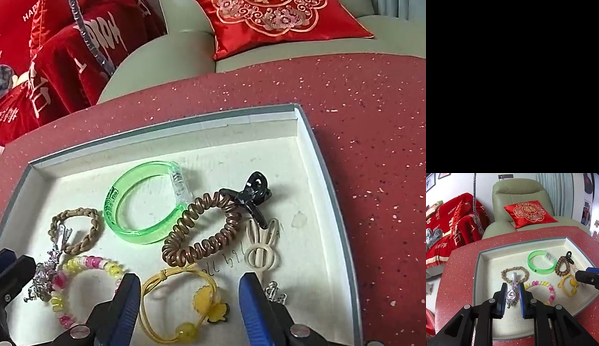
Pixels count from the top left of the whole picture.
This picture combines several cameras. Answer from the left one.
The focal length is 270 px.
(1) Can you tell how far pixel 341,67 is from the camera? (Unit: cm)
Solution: 30.5
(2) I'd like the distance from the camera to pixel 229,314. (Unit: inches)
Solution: 5.8
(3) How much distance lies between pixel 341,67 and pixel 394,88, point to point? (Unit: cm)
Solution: 7.4
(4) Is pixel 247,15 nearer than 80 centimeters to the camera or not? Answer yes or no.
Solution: Yes
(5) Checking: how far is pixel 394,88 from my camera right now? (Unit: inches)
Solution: 10.4
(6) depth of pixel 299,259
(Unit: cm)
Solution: 16.1
